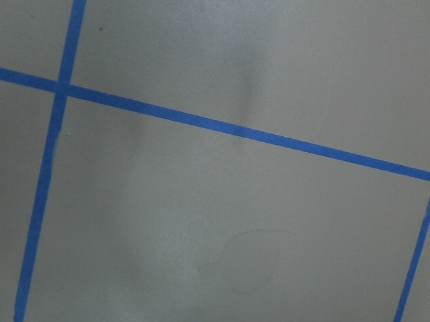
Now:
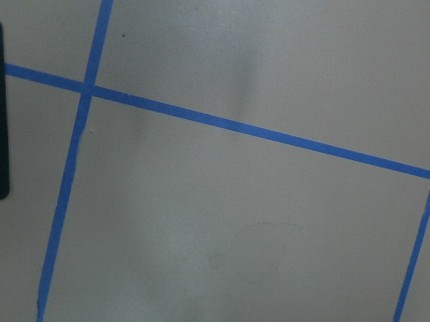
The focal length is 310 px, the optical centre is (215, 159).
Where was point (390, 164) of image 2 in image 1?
[390, 166]
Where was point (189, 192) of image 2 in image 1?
[175, 198]
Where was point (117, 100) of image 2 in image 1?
[96, 100]
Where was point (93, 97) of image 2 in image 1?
[68, 97]
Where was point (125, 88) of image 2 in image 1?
[104, 88]
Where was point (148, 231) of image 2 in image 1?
[132, 241]
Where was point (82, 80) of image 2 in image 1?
[56, 79]
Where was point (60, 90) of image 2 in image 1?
[32, 90]
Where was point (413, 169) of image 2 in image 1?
[414, 171]
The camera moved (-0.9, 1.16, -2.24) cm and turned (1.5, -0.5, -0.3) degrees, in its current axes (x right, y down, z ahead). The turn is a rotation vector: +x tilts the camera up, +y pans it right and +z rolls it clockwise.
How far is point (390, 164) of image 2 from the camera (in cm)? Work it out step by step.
In image 1: (390, 166)
Lens distortion: small
With the camera's turn undone = (390, 166) rotated by (-1.5, 0.5, 0.3) degrees = (394, 175)
Disparity in y = 175 - 164 = 11 px
Pixels from centre = 175 - 159 = 16 px
Depth = (focal length · move down - pixels from centre · move ahead) / disparity = (310 · 1.16 - 16 · (-2.24)) / 11 = (359.6 - (-35.84)) / 11 = 395.44 / 11 = 35.9 cm
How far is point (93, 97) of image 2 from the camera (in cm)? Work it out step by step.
In image 1: (68, 97)
Lens distortion: small
With the camera's turn undone = (68, 97) rotated by (-1.5, 0.5, 0.3) degrees = (72, 105)
Disparity in x = 72 - 93 = -21 px
Pixels from centre = 72 - 215 = -143 px
Depth = (focal length · move right - pixels from centre · move ahead) / disparity = (310 · (-0.9) - (-143) · (-2.24)) / (-21) = (-279 - 320.32) / (-21) = -599.32 / (-21) = 28.5 cm
